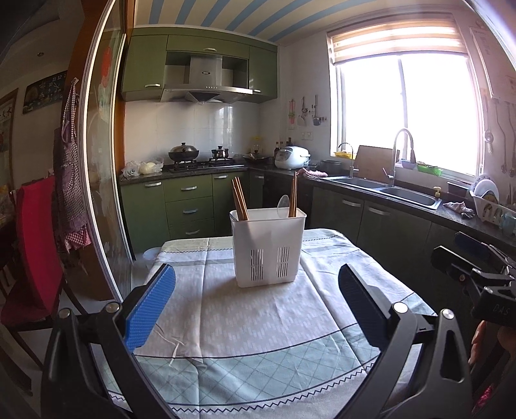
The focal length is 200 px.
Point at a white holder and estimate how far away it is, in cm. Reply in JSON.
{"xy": [268, 246], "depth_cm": 37.8}
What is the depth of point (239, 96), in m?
1.95
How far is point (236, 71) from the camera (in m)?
2.02
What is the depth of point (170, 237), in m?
1.79
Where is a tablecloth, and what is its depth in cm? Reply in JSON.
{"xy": [258, 323], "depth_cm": 31.0}
